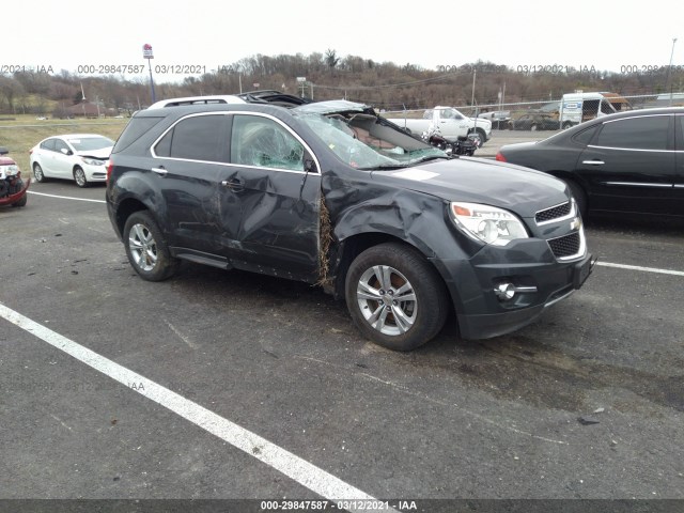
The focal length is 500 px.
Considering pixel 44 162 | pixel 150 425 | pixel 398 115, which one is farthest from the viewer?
pixel 398 115

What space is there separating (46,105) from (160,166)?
69.3 m

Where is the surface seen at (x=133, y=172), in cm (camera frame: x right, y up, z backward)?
(-213, 85, -513)

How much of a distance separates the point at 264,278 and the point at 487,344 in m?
2.55

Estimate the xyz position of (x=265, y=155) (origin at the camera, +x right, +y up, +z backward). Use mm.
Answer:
(-636, 840, -4191)

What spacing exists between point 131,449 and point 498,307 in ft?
7.60

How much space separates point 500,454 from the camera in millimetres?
2582

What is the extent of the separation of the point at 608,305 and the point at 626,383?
1.34m

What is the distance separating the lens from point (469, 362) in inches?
137

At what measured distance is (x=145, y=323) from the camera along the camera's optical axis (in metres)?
4.38

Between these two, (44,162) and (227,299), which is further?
(44,162)

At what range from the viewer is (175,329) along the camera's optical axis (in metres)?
4.22

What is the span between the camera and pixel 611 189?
641cm

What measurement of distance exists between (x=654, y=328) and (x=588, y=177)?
3.18 m

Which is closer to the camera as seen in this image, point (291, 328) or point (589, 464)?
point (589, 464)

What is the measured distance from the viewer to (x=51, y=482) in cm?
251

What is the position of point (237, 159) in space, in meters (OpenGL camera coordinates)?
(-0.90, 0.84, -4.36)

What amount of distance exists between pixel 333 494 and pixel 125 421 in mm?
1394

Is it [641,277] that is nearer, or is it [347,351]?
[347,351]

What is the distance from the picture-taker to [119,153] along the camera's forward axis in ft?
17.6

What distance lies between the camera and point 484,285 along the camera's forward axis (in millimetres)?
3197

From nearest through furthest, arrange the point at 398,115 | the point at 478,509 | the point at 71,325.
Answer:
the point at 478,509 < the point at 71,325 < the point at 398,115

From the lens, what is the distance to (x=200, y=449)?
2.70 metres
